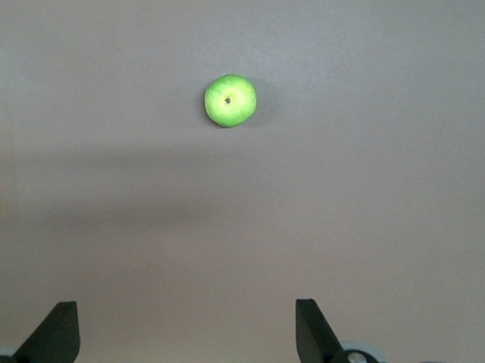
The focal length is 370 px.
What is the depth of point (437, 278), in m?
0.649
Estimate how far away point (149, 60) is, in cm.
58.9
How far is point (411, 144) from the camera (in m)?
0.604
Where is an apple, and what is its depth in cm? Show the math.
Location: (230, 96)
Endpoints: (230, 74), (230, 126)
Apparent size = 126 - 74 = 52 px
Physical size ≈ 7.5 cm
Depth = focal length × physical size / apparent size = 370 × 7.5 / 52 = 53.4 cm
